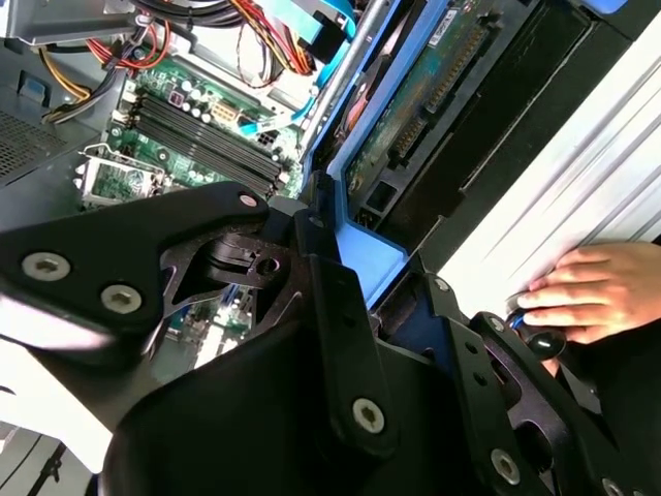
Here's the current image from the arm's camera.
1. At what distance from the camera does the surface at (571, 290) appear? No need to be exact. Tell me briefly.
The depth is 0.40 meters.
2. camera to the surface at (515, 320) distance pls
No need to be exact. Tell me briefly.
Depth: 0.44 meters.
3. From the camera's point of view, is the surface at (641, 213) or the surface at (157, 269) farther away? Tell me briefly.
the surface at (641, 213)
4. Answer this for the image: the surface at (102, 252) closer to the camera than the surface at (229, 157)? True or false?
true
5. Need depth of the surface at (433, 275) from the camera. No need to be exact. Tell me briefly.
0.13 meters, roughly.
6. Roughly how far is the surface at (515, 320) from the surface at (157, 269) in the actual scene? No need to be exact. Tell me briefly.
approx 0.44 meters
